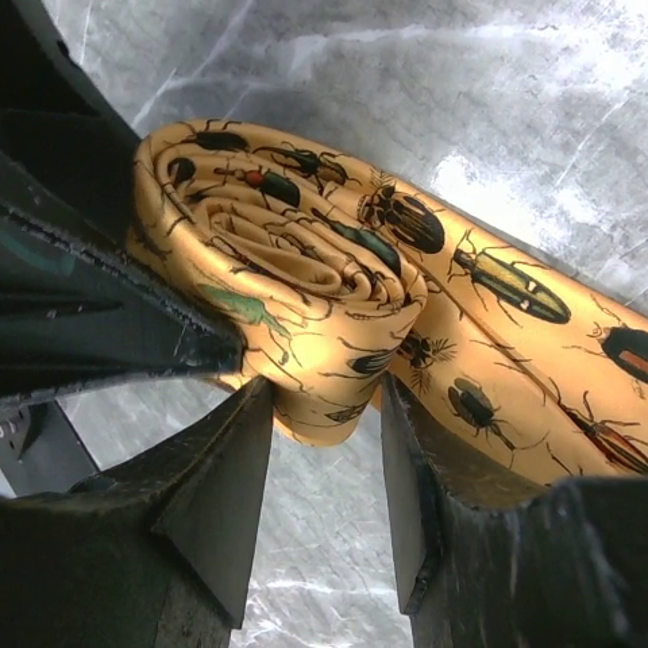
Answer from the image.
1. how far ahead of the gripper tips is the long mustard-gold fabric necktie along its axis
1.4 cm
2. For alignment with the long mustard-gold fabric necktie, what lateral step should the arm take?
0.7 cm to the right
